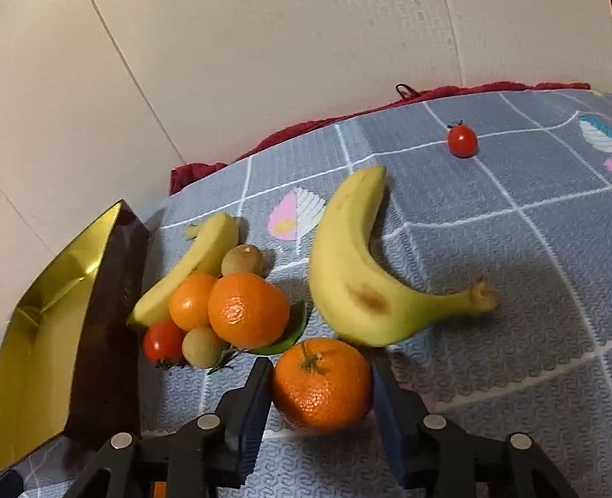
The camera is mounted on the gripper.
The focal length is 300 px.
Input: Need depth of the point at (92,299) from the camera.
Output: It's 16.7 cm away.
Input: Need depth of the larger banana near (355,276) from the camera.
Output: It's 13.2 cm away.
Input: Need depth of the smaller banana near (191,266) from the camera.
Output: It's 19.6 cm away.
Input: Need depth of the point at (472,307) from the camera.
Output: It's 11.7 cm away.
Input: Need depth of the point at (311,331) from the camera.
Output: It's 15.3 cm away.
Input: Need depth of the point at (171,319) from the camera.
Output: It's 17.1 cm away.
